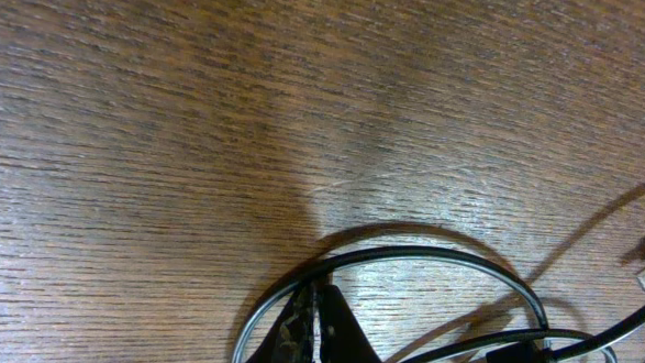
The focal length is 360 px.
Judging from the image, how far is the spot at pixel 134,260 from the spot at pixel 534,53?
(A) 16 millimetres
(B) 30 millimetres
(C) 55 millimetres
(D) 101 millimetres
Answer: (D) 101 millimetres
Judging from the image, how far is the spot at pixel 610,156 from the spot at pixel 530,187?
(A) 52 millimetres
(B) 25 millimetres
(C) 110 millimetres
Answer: (B) 25 millimetres
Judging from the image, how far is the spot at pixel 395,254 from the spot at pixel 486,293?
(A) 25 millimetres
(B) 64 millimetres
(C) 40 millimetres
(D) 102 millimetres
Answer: (C) 40 millimetres
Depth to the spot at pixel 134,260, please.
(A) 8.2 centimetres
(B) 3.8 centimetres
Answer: (A) 8.2 centimetres
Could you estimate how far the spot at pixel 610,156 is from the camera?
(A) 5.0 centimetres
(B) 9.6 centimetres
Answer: (B) 9.6 centimetres
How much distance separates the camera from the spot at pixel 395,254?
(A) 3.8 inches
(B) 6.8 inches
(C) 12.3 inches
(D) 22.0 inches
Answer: (A) 3.8 inches
